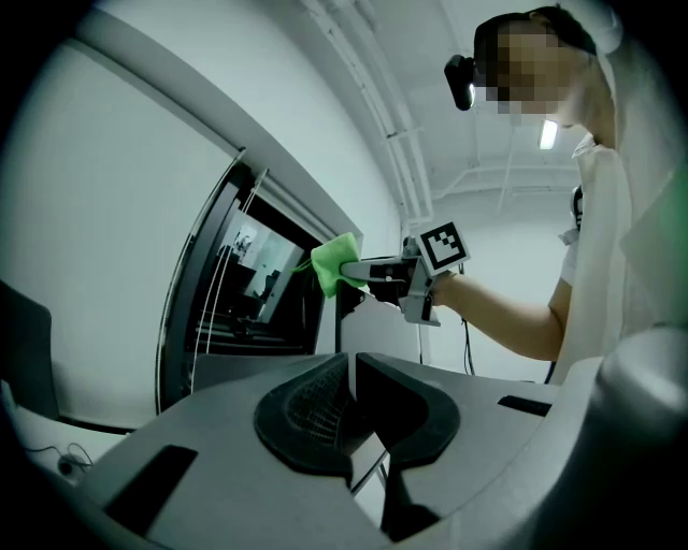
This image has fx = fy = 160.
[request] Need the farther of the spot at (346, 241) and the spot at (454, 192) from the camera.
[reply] My answer is the spot at (454, 192).
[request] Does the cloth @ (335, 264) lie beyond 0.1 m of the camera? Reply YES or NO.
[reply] YES
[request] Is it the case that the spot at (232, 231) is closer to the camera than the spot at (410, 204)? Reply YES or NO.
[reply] YES
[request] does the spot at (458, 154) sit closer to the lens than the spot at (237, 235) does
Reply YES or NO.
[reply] NO
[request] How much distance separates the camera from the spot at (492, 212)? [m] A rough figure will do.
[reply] The depth is 2.0 m.
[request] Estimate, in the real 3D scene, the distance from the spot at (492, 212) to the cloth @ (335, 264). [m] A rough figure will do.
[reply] I'd say 3.0 m.
